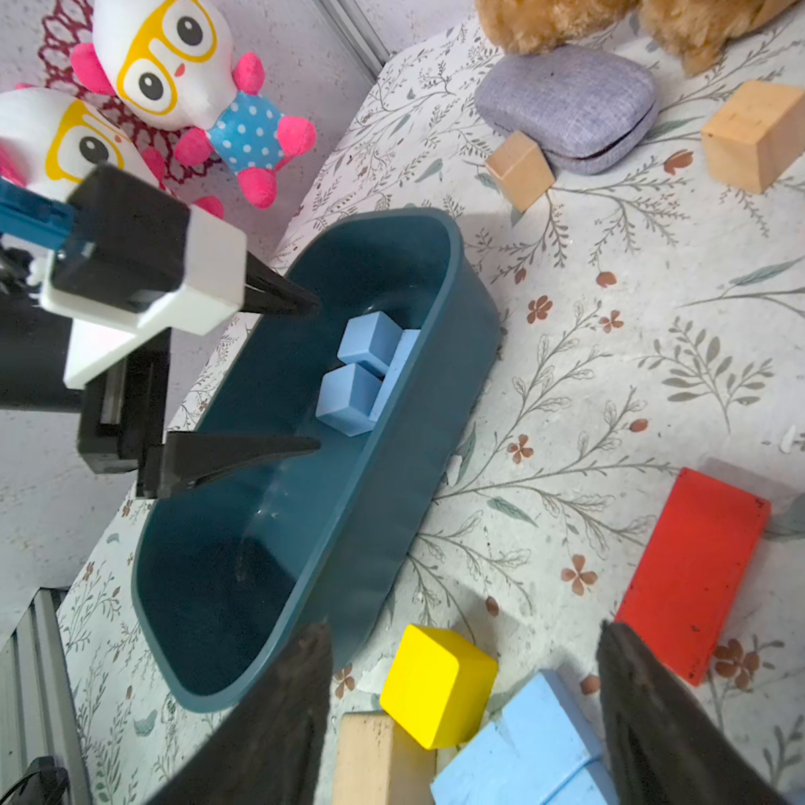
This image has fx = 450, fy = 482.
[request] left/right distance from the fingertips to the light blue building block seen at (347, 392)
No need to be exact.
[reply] left: 7cm
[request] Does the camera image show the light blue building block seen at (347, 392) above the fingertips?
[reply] yes
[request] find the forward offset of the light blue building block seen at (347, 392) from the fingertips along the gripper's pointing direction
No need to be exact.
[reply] 18cm
